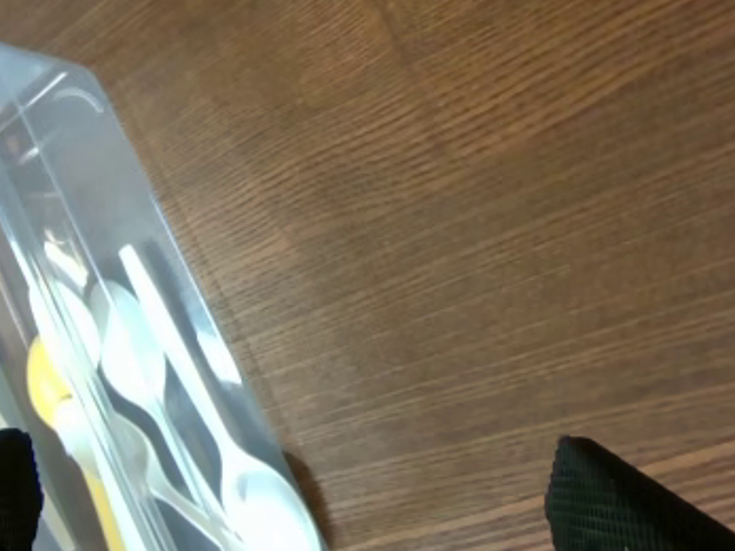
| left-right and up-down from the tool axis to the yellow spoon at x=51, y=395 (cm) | 12 left, then 15 down |
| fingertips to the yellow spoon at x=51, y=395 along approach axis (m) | 0.20 |
